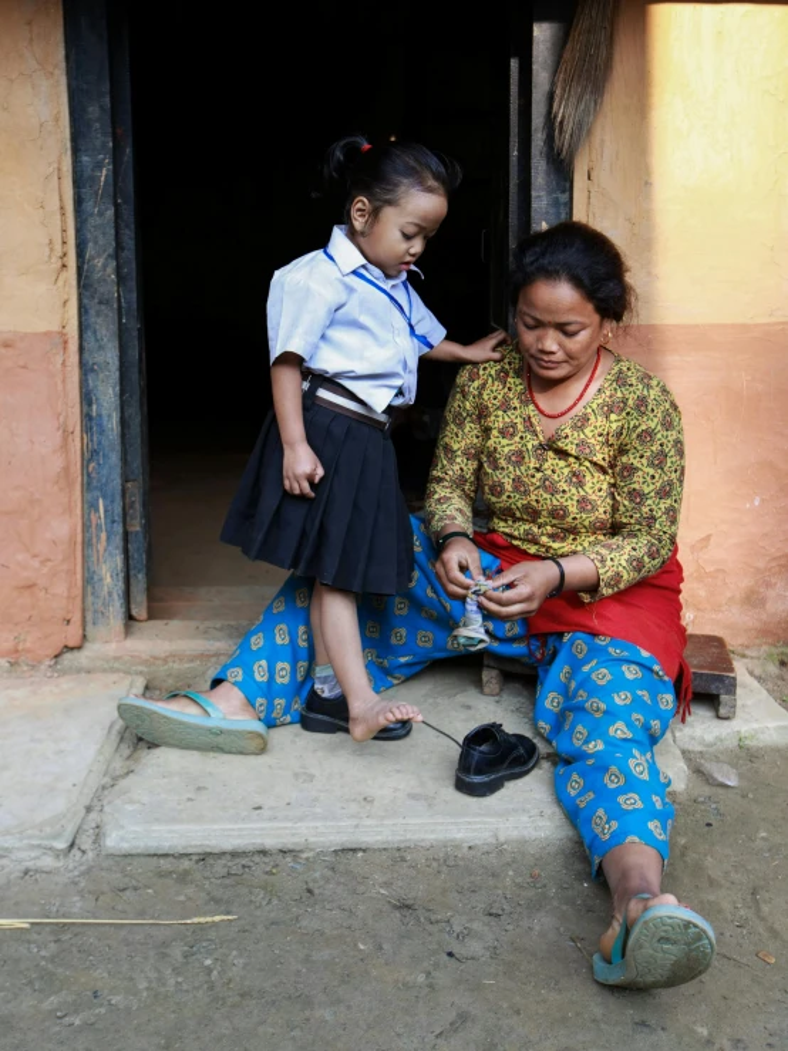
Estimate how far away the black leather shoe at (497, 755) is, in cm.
261.7
